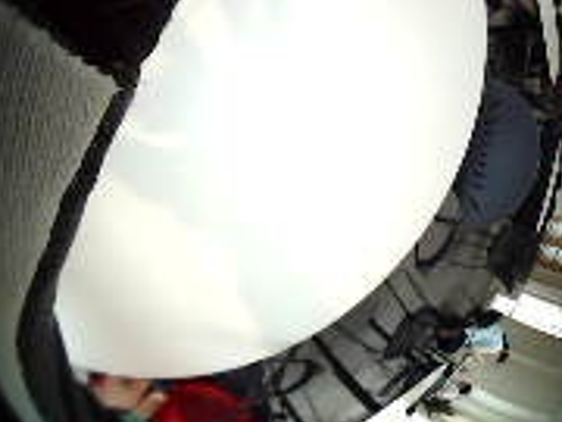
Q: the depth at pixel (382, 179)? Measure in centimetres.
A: 25.9
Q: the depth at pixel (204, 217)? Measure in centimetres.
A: 20.1
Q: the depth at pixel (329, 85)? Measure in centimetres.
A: 18.6
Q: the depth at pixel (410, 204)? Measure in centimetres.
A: 29.7
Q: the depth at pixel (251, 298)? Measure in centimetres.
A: 25.3
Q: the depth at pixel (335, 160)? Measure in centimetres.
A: 22.5
